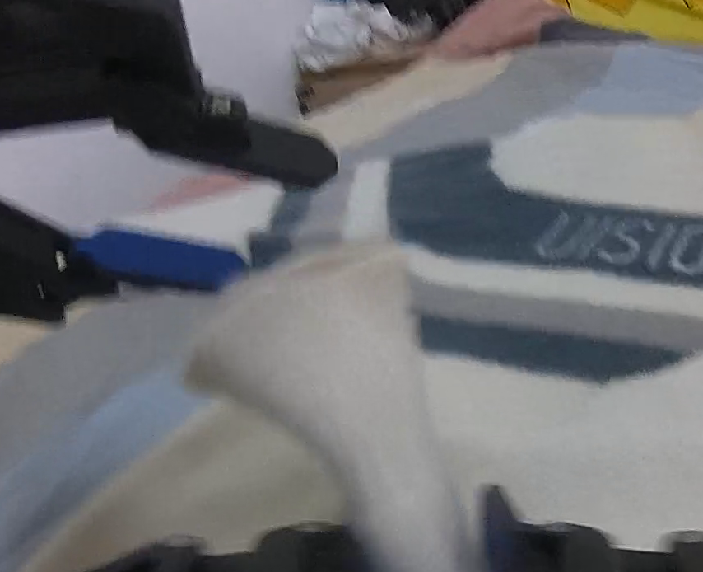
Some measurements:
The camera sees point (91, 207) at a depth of 122.5cm.
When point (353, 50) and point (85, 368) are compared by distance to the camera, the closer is point (85, 368).
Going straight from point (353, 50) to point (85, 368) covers 105.0cm.
